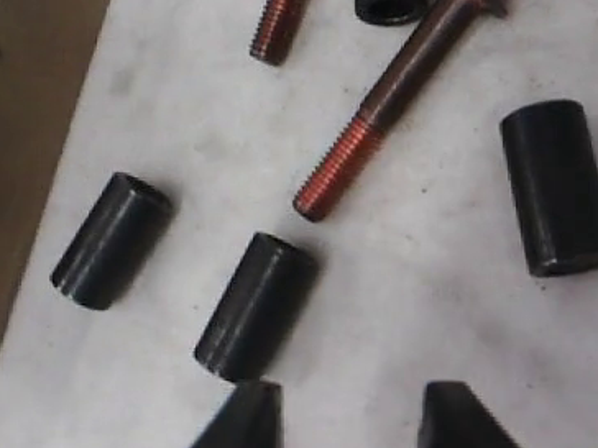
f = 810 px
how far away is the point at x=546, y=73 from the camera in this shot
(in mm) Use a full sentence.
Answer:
In camera coordinates, the point at x=546, y=73 has a depth of 179 millimetres.
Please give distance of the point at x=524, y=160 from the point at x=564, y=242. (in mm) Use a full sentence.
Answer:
Measured point to point, the point at x=524, y=160 and the point at x=564, y=242 are 19 millimetres apart.
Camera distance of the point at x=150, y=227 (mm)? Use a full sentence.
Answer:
From the viewpoint of this photo, the point at x=150, y=227 is 216 millimetres away.
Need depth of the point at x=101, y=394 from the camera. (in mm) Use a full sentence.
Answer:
From the viewpoint of this photo, the point at x=101, y=394 is 222 millimetres away.
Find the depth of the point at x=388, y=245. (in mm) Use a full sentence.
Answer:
The distance from the camera to the point at x=388, y=245 is 190 millimetres.
